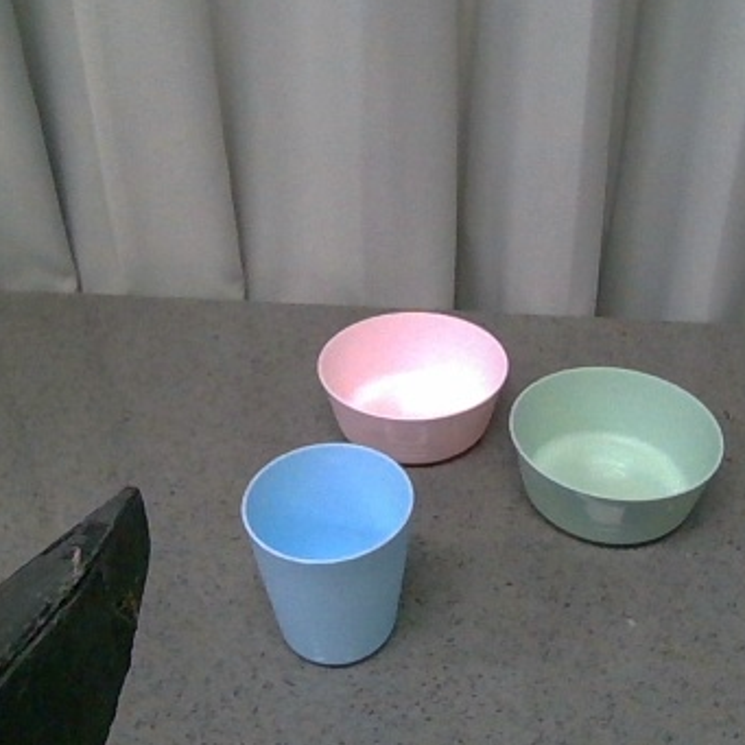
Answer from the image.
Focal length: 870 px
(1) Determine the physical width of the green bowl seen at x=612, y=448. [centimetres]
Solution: Probably around 12 cm.
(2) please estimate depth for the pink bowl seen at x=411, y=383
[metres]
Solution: Roughly 0.60 m from the viewpoint.
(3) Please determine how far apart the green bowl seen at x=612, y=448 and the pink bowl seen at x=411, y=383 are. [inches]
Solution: Somewhere around 6 in.
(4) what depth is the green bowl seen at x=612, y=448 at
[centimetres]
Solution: Its depth is about 54 cm.
